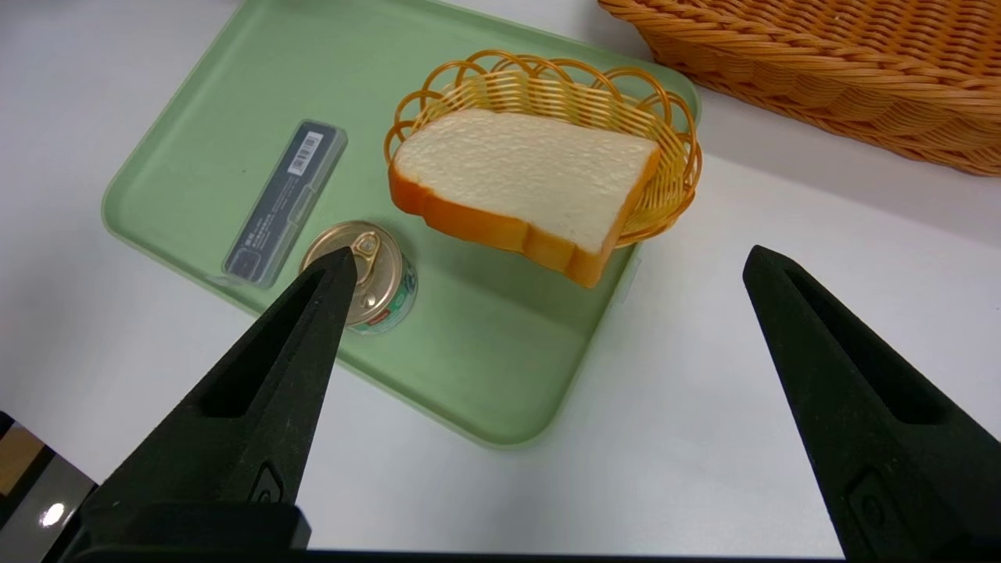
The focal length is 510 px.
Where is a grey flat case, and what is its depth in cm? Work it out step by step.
Location: (285, 204)
Edges: (243, 282), (330, 125)
Apparent span = sqrt((330 - 243)^2 + (282 - 125)^2) = 179 px
Real span: about 12.6 cm
Distance from the camera = focal length * real span / apparent span = 510 * 12.6 / 179 = 35.9 cm
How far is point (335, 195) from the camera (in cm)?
36.1
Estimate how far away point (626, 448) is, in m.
0.281
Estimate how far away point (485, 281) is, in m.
0.323
